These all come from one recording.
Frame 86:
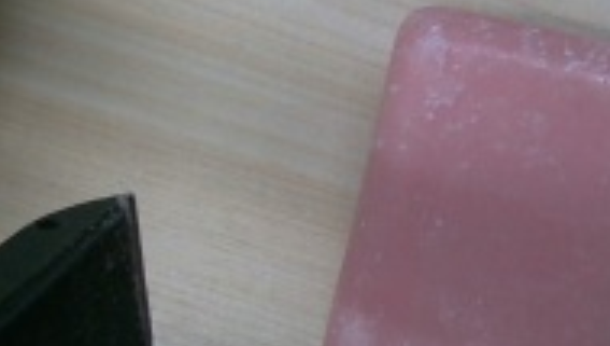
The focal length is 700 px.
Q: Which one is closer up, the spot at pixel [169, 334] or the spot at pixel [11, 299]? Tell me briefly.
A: The spot at pixel [11, 299], I think.
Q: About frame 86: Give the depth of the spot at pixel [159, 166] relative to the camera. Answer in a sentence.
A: The spot at pixel [159, 166] sits about 0.166 m away.
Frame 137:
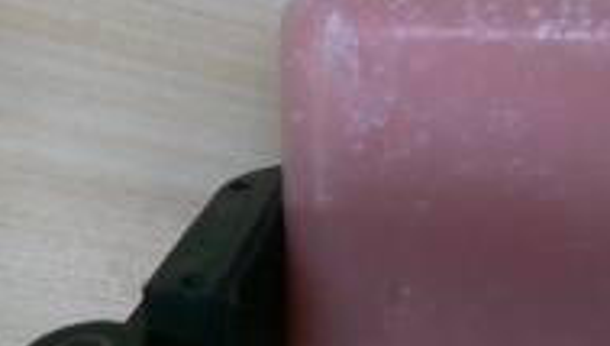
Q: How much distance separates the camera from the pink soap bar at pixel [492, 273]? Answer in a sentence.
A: It's roughly 0.073 m from the lens.
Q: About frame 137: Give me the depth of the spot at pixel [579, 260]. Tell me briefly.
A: Roughly 0.071 m from the viewpoint.
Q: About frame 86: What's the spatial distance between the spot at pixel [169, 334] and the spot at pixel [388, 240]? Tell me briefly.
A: Looks like 0.066 m.
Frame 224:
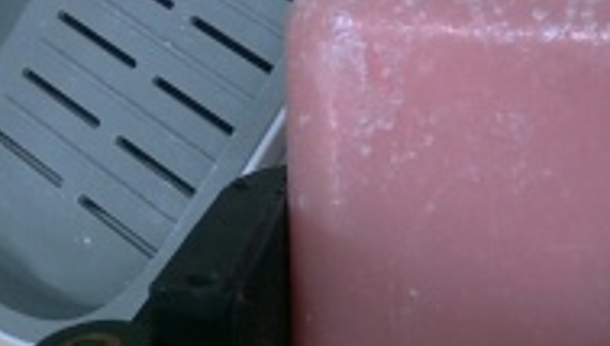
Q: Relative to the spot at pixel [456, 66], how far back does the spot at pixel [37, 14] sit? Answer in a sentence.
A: It's 0.108 m deeper.
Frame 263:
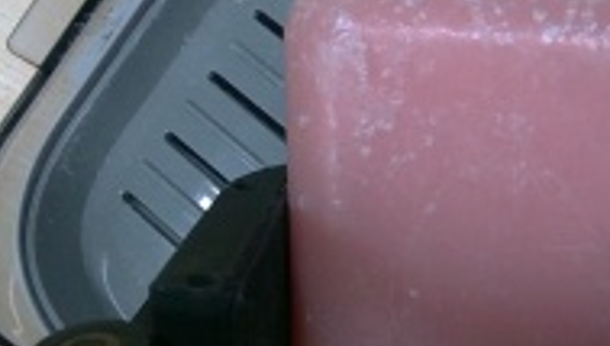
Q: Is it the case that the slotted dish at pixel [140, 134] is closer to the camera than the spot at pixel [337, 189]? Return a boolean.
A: False
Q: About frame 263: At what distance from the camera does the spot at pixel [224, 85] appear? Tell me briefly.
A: Looks like 0.158 m.
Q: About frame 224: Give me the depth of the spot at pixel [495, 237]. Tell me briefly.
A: About 0.076 m from the camera.
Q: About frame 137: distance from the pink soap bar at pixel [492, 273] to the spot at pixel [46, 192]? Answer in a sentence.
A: The distance is about 0.079 m.
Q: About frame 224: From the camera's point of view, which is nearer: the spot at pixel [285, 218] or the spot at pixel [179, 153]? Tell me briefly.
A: The spot at pixel [285, 218], it seems.
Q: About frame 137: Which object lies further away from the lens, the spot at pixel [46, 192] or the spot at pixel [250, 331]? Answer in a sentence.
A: The farther one is the spot at pixel [46, 192].
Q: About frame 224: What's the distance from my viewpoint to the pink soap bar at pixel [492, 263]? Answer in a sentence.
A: The camera is 0.076 m from the pink soap bar at pixel [492, 263].
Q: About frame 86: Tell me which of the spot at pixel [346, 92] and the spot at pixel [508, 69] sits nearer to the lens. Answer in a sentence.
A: The spot at pixel [508, 69] is closer to the camera.
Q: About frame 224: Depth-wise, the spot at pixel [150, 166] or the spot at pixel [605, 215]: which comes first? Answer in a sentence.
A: The nearer one is the spot at pixel [605, 215].
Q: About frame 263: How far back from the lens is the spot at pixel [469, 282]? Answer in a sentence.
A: It's about 0.078 m away.
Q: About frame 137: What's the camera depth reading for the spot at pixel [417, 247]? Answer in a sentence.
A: That's 0.074 m.
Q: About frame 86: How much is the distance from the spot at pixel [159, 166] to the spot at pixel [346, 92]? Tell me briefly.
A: Somewhere around 0.046 m.
